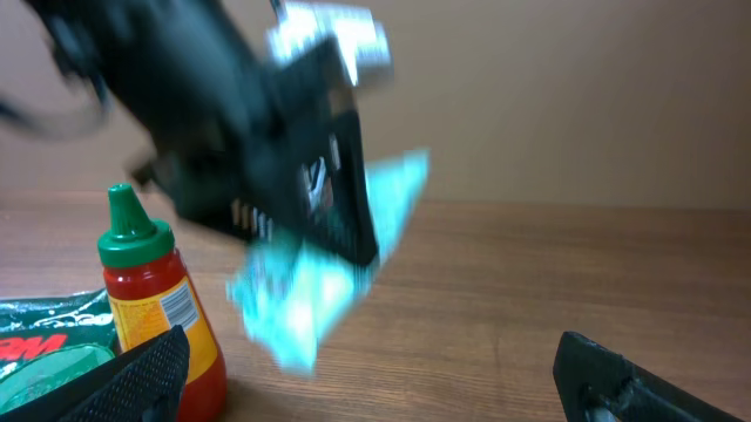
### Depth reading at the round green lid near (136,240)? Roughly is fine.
0.22 metres

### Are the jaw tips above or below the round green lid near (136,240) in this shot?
below

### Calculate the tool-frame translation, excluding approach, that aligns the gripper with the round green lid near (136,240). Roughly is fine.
left by 0.14 metres and down by 0.04 metres

